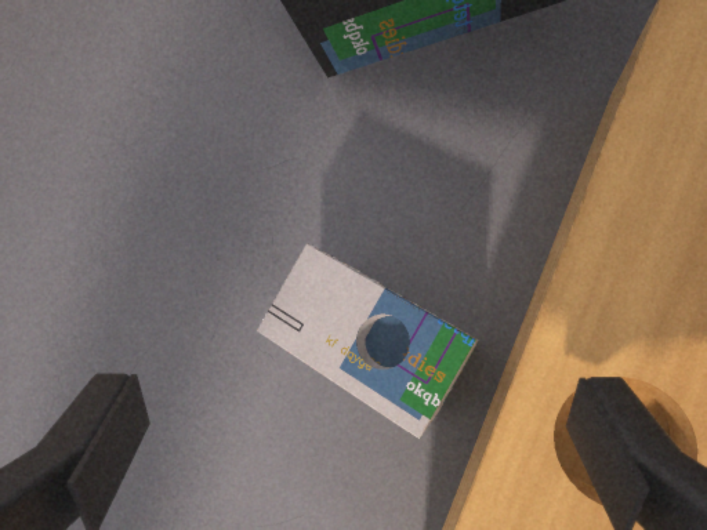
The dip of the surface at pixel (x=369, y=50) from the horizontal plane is 90 degrees.
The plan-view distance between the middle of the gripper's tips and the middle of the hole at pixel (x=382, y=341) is 1.3 cm.
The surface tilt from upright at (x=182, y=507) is 90 degrees.
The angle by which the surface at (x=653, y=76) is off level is 0 degrees.
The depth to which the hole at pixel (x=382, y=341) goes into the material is 1.2 cm.
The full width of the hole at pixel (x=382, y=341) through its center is 1.6 cm.
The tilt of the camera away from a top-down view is 17 degrees.
